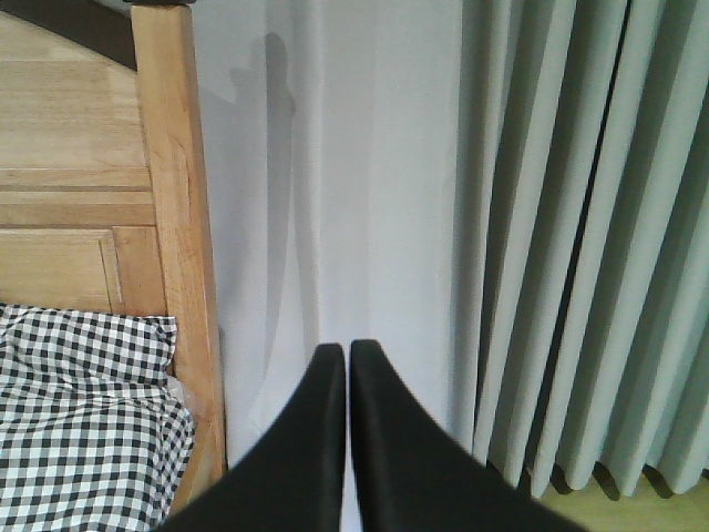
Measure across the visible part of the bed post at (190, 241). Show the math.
True size ≈ 7.4 cm
Opposite edges: (160, 245), (210, 240)
Apparent size = √((210 − 160)² + (245 − 240)²) = 50 px
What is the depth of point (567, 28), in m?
0.887
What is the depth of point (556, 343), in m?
1.126
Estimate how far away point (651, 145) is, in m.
0.984
